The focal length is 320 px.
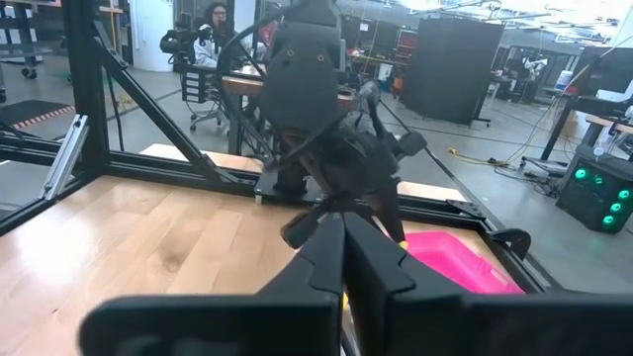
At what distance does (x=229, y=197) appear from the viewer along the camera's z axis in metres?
0.584

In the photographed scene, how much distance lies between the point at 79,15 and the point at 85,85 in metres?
0.105

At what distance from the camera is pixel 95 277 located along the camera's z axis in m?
0.366

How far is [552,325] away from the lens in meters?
0.034

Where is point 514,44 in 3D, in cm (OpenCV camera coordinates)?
(298.0, -197.1, 474.7)

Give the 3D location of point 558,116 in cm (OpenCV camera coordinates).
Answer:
(276.4, -68.0, 361.4)

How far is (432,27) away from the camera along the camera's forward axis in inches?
188.47

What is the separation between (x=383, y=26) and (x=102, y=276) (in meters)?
5.251

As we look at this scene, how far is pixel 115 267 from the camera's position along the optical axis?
385mm

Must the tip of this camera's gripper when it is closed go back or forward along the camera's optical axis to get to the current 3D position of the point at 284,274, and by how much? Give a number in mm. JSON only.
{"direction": "back", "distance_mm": 44}

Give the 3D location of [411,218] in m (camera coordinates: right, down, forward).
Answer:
(0.182, 0.079, 0.603)

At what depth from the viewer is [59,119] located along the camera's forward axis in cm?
280.5

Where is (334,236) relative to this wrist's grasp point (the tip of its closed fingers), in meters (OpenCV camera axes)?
(-0.005, -0.003, -0.025)

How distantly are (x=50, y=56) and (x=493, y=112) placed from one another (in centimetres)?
650.1

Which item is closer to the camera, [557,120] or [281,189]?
[281,189]

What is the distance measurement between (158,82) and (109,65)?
4.213m

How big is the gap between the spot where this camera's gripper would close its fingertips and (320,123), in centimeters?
16.4

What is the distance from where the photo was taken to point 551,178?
3.443m

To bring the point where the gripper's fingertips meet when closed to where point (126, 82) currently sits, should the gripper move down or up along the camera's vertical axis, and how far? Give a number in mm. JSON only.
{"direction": "up", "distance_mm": 171}

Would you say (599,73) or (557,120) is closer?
(599,73)

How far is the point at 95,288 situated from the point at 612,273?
288.4 cm

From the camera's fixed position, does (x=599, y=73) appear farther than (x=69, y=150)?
Yes

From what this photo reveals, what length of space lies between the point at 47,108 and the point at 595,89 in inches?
212.47

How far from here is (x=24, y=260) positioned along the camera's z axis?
373 millimetres

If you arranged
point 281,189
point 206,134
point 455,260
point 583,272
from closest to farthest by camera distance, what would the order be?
point 455,260, point 281,189, point 583,272, point 206,134

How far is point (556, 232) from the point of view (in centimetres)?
254.1

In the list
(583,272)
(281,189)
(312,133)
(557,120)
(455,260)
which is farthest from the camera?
(557,120)
